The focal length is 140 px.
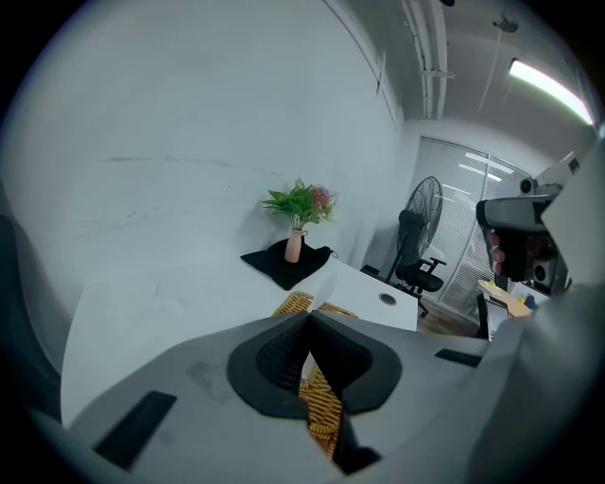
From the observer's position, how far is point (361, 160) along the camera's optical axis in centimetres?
94.8

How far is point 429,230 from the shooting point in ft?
3.271

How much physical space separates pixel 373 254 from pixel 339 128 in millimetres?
2084

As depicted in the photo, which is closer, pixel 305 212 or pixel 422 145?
pixel 305 212

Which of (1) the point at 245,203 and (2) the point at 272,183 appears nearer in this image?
(1) the point at 245,203

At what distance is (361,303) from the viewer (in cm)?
39.0

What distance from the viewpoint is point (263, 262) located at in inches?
18.23

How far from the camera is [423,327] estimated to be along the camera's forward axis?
1.243m

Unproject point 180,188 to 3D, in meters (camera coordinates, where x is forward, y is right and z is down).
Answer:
(0.284, -0.319, -0.135)

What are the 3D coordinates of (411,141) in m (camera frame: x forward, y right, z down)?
(1.625, 1.655, -1.548)

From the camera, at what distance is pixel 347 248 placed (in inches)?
53.06

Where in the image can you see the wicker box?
(323, 404)

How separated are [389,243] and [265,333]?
2.476 metres

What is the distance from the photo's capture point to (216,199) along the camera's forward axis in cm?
37.2

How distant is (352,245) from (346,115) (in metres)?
1.124

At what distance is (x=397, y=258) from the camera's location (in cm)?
123.5

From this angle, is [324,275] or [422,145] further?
[422,145]

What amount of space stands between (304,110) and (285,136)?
16.2 centimetres
